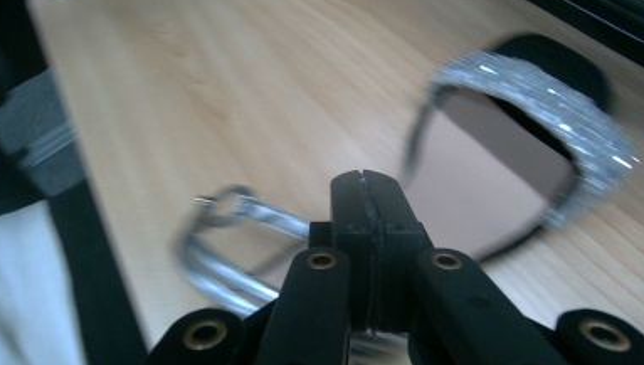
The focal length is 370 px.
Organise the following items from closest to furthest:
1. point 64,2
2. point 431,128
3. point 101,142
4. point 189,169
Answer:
point 431,128
point 189,169
point 101,142
point 64,2

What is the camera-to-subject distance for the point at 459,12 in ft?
0.824

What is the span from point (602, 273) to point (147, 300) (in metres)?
0.233

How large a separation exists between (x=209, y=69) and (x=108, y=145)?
0.295 feet

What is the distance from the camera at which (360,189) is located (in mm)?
107

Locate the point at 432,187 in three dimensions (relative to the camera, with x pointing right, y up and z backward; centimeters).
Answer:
(6.1, -0.3, -20.0)

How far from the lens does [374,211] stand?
90 millimetres

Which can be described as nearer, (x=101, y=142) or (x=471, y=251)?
(x=471, y=251)

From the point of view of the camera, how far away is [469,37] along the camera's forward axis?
0.240m

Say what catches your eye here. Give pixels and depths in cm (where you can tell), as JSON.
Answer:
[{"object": "insole", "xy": [486, 170], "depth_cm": 19.8}, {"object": "blurred ankle strap", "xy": [229, 249], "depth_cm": 20.9}, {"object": "toe strap", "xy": [548, 91]}]

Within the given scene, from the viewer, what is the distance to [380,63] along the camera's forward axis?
0.804 feet

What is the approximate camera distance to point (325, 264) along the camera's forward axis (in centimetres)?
7.2

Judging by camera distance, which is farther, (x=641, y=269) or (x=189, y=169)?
(x=189, y=169)

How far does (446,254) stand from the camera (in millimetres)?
73

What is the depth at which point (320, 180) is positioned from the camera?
0.707ft

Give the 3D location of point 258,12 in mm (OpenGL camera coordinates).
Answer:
(-51, 136, -291)

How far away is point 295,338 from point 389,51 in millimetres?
231

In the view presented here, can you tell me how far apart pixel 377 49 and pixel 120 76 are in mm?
203
